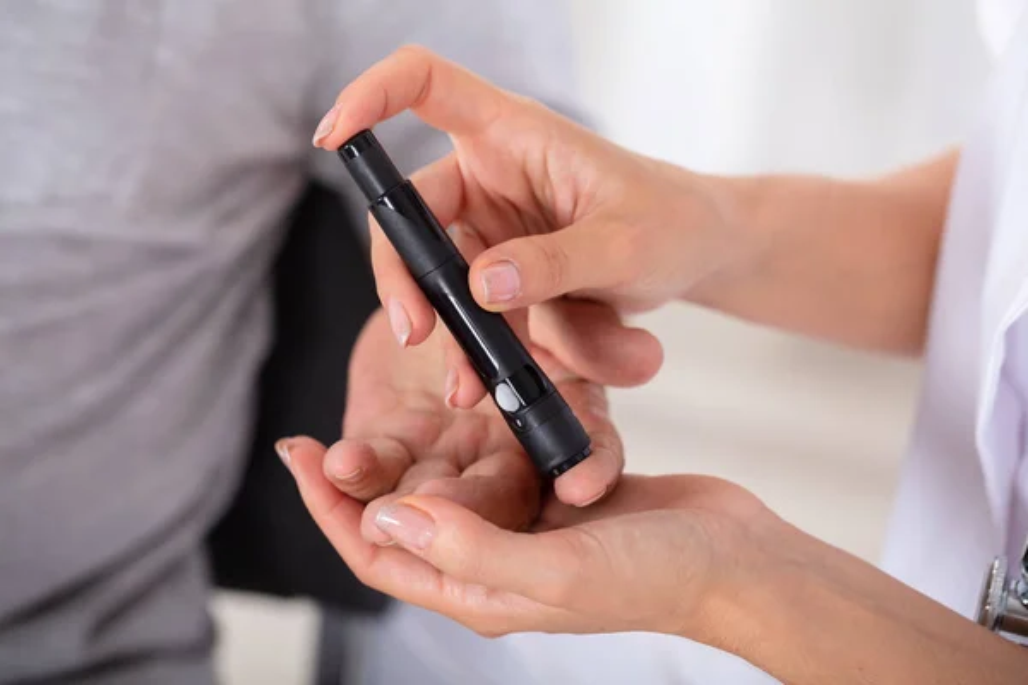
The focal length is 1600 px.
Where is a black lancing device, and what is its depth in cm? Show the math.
Location: (466, 315)
Edge pixels: (353, 137), (569, 466)
Span in the image = √((569 - 353)² + (466 - 137)²) = 394 px
Physical span ≈ 11.0 cm
Distance = focal length · physical span / span in the image = 1600 · 11.0 / 394 = 44.7 cm
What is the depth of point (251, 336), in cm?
65.3
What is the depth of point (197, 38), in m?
0.577
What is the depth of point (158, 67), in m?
0.571
